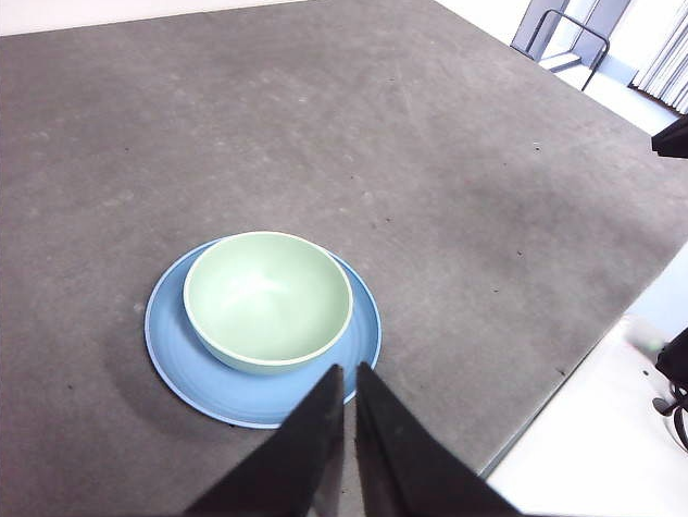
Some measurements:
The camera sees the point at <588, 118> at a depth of 88.2 centimetres.
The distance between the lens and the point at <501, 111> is 82.7 centimetres.
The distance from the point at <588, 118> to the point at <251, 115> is 60.4 centimetres.
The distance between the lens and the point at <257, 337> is 43.7 centimetres.
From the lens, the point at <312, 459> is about 7.9 centimetres away.
